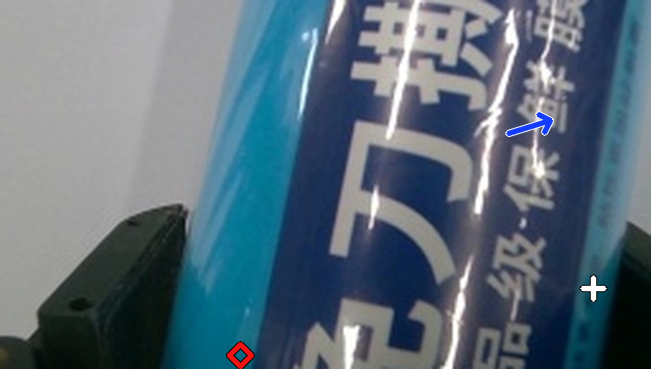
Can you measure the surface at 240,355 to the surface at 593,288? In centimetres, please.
4.2 centimetres

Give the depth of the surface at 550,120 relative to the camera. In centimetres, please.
6.3 centimetres

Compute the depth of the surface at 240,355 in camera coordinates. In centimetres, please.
6.4 centimetres

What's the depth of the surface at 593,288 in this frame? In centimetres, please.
6.5 centimetres

